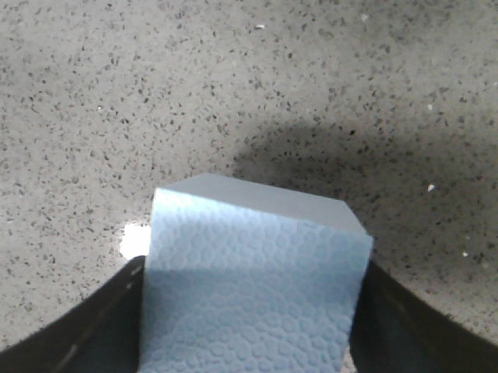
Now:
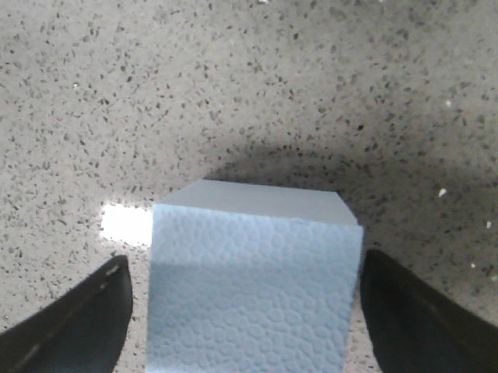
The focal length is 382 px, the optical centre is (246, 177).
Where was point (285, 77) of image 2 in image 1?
[283, 91]
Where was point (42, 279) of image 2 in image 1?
[73, 282]
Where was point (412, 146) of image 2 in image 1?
[400, 147]
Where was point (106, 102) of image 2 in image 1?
[127, 121]
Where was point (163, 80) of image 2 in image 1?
[176, 100]
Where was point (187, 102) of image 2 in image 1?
[197, 117]
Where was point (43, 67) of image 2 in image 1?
[71, 94]
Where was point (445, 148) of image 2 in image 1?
[430, 147]
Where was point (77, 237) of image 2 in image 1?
[103, 243]
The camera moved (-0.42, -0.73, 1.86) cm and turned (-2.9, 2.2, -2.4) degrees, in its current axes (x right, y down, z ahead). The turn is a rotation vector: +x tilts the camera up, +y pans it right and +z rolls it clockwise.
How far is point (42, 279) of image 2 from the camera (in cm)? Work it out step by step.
Same point in image 1: (73, 282)
Lens distortion: small
With the camera's turn undone = (73, 282) rotated by (2.9, -2.2, 2.4) degrees = (53, 256)
Disparity in y = 256 - 279 = -23 px
Pixels from centre = 256 - 177 = 79 px
Depth = (focal length * move down - pixels from centre * move ahead) / disparity = (382 * (-0.73) - 79 * 1.86) / (-23) = (-278.86 - 146.94) / (-23) = -425.8 / (-23) = 18.5 cm
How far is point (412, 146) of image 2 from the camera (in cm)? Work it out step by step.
Same point in image 1: (400, 147)
Lens distortion: small
With the camera's turn undone = (400, 147) rotated by (2.9, -2.2, 2.4) degrees = (385, 134)
Disparity in x = 385 - 412 = -27 px
Pixels from centre = 385 - 246 = 139 px
Depth = (focal length * move right - pixels from centre * move ahead) / disparity = (382 * (-0.42) - 139 * 1.86) / (-27) = (-160.44 - 258.54) / (-27) = -418.98 / (-27) = 15.5 cm
